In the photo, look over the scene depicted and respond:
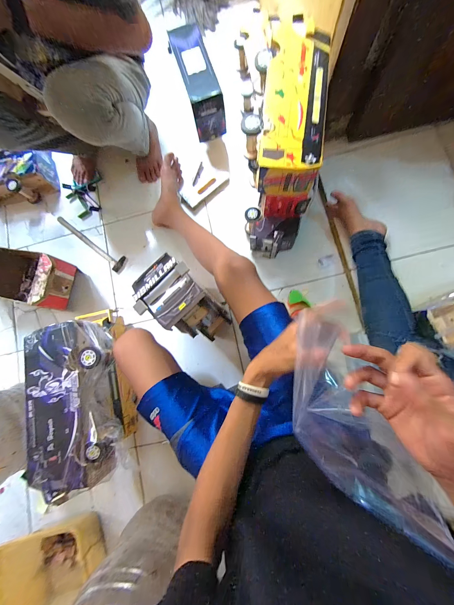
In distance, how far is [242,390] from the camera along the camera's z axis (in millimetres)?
371

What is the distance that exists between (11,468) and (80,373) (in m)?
0.33

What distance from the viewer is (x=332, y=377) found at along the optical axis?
0.31 metres

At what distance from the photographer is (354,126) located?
763 mm

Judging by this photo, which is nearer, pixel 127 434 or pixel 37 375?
pixel 37 375

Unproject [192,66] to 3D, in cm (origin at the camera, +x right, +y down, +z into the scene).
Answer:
(-10.4, -72.3, 70.3)

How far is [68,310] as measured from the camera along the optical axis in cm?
82.3

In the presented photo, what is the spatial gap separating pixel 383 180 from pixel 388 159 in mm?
64

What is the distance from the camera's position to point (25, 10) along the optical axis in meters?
0.42

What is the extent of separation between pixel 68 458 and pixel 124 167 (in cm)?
90.2

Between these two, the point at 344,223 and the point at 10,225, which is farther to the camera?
the point at 10,225

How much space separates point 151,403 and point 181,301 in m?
0.22

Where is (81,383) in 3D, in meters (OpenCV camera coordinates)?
(-0.331, 0.184, 0.523)

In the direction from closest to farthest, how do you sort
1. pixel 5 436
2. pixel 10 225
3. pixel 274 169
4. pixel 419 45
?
pixel 274 169 → pixel 5 436 → pixel 419 45 → pixel 10 225

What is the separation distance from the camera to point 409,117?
0.72 m

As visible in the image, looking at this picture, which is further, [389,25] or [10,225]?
[10,225]

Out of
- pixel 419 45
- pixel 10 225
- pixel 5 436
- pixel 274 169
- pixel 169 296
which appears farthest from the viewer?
pixel 10 225

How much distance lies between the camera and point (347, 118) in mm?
750

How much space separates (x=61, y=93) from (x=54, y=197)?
0.54 meters

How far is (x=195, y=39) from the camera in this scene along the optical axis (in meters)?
0.71

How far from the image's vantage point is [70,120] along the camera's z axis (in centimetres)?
51.0

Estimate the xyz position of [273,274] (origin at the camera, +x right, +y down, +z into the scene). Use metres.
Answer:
(0.158, -0.094, 0.776)

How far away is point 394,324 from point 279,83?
0.62 meters
